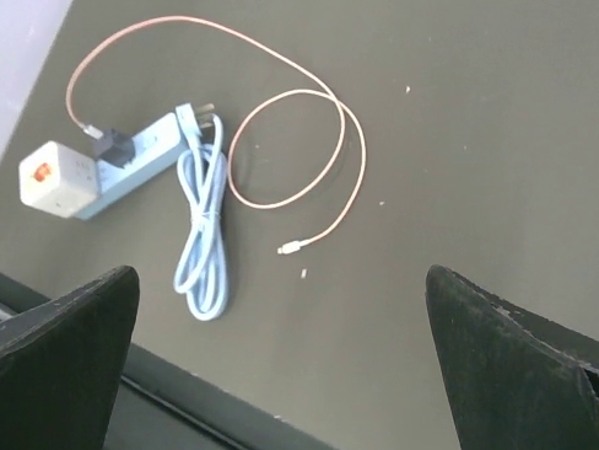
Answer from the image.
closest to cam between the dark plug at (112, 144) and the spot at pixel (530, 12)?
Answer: The spot at pixel (530, 12) is the nearer one.
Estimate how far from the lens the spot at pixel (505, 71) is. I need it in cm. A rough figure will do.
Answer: About 39 cm.
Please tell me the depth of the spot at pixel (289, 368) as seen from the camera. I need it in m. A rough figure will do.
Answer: 0.40 m, roughly.
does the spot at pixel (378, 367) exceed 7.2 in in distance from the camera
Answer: yes
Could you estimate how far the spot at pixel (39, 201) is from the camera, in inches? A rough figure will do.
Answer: It's about 19 in away.
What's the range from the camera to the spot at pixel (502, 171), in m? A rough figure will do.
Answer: 0.37 m or so.
